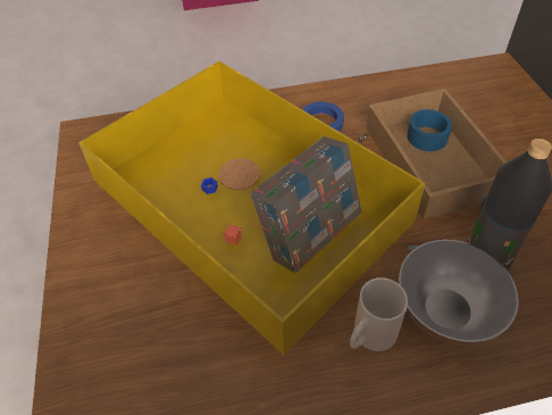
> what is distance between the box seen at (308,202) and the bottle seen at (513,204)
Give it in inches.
13.6 inches
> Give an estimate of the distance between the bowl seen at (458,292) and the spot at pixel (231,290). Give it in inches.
16.7 inches
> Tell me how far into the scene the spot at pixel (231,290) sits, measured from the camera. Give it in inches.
36.7 inches
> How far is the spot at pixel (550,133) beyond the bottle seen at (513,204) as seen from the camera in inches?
16.1 inches
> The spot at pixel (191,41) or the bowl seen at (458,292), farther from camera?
the spot at pixel (191,41)
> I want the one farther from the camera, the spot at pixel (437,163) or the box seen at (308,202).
the spot at pixel (437,163)
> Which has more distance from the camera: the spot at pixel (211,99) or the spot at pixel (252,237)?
the spot at pixel (211,99)
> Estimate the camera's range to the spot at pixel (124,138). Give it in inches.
46.8 inches
